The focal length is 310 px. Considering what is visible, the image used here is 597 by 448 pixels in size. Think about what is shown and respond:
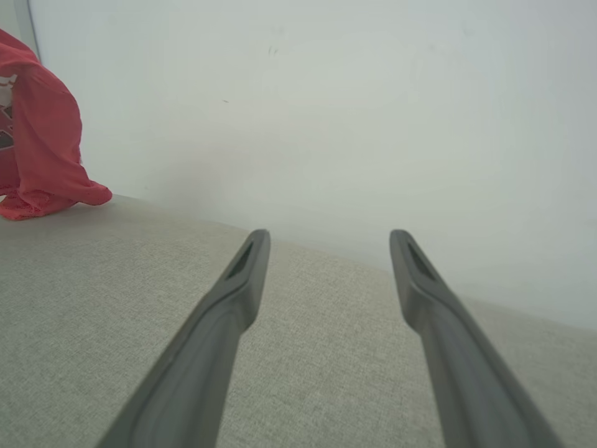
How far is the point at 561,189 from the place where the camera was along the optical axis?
15.07 inches

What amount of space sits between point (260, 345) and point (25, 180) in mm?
417

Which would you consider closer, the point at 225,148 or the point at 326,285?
the point at 326,285

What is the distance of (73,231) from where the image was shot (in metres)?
0.43

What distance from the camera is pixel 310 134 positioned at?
21.35 inches

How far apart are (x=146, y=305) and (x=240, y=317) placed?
9.79 inches

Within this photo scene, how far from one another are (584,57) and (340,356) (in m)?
0.45

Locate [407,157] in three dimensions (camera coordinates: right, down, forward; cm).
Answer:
(17.4, -10.8, 47.3)

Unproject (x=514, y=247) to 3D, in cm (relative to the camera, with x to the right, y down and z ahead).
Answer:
(33.5, 3.6, 43.8)

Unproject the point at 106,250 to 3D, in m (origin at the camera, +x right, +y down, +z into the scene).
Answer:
(-0.232, 0.032, 0.386)

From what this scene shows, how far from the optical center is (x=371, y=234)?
551mm

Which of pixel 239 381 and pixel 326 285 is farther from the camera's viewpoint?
pixel 326 285

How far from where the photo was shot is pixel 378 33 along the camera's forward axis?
433mm

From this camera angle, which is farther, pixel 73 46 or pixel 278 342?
pixel 73 46

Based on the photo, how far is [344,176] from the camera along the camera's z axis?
0.54m

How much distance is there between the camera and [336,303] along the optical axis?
0.993 feet

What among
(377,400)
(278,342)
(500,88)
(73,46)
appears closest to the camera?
(377,400)

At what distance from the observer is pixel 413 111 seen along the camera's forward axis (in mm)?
445

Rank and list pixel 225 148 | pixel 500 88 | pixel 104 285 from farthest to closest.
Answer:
1. pixel 225 148
2. pixel 500 88
3. pixel 104 285

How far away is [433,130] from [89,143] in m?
0.91

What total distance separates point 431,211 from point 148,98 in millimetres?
659

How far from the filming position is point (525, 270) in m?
0.44

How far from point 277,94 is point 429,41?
26.5cm
